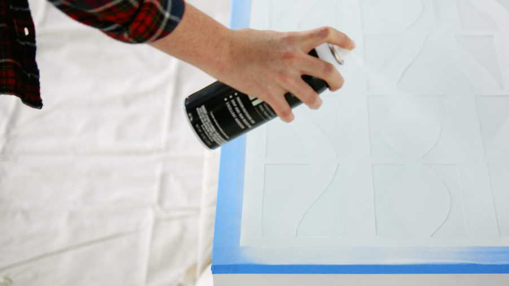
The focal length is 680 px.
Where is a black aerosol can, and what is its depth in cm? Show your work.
Location: (242, 108)
Edges: (192, 127), (347, 52)
Size in the image = √((347 - 192)² + (127 - 52)²) = 172 px
True size ≈ 18.5 cm
Depth = focal length × true size / size in the image = 680 × 18.5 / 172 = 73.1 cm
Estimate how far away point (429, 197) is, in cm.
86.5
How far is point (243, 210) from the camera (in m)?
0.854
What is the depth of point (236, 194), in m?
0.865
